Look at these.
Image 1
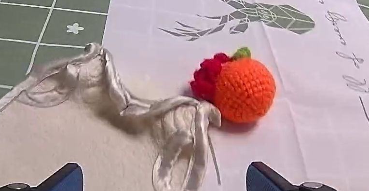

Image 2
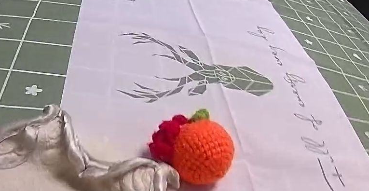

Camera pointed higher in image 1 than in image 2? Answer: no
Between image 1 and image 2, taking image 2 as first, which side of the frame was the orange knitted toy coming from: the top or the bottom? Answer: the bottom
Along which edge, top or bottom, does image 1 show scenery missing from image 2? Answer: bottom
